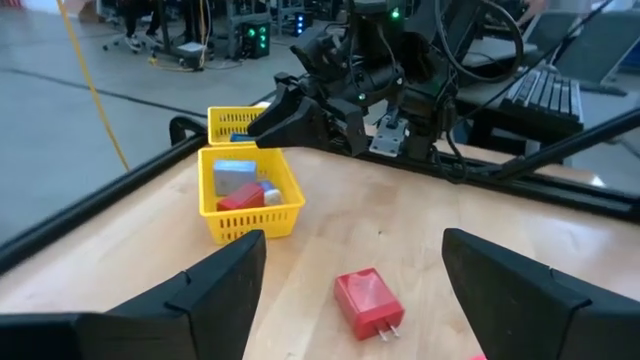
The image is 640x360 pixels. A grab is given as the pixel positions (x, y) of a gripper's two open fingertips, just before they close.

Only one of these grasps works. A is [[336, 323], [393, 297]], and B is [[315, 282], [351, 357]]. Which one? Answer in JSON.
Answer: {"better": "A", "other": "misses"}

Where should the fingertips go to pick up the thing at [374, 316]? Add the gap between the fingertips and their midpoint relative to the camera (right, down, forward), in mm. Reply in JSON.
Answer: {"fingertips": [[334, 278], [369, 351]], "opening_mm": 83, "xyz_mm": [26, 122, 310]}

